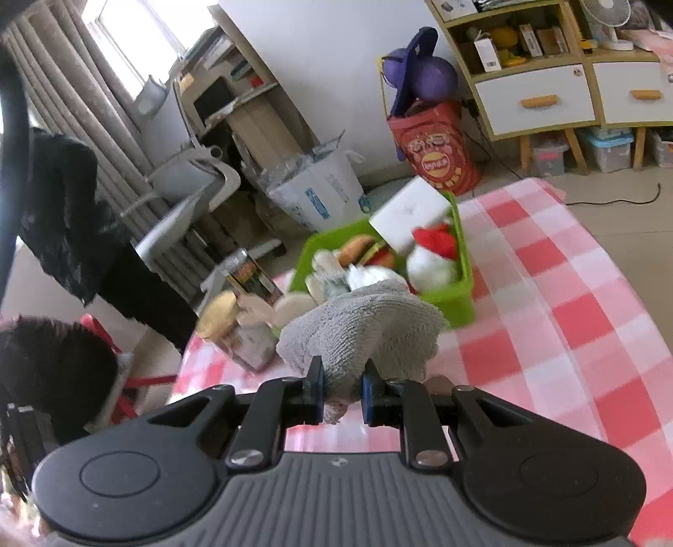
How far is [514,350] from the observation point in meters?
0.271

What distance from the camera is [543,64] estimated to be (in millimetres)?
559

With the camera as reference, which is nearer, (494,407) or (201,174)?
(494,407)

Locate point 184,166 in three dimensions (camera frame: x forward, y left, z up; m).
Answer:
(1.131, 0.651, 0.536)

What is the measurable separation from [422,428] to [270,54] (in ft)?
5.044

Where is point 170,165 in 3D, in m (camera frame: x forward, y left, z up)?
(0.977, 0.624, 0.476)

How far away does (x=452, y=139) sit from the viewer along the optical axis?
3.085 ft

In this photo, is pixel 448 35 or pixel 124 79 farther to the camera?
pixel 124 79

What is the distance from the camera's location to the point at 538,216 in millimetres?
370

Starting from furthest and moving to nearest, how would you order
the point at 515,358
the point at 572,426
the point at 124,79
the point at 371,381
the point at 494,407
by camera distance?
1. the point at 124,79
2. the point at 515,358
3. the point at 572,426
4. the point at 371,381
5. the point at 494,407

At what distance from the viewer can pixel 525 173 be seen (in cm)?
88.2

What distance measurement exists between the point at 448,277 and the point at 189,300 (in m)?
1.684

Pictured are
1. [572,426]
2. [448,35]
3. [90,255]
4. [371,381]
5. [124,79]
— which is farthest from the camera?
[124,79]

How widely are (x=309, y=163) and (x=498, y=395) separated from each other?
3.745 feet

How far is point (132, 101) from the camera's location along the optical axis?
4.512 feet

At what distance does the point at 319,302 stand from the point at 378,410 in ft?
0.975

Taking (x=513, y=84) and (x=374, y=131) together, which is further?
(x=374, y=131)

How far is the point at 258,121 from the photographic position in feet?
4.130

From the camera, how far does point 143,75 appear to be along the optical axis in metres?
1.456

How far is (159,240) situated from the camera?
1060 millimetres

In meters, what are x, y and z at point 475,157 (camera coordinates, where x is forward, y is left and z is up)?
(1.077, -0.542, 0.541)

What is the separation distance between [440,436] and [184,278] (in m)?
1.835

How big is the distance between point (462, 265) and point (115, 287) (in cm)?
99.8
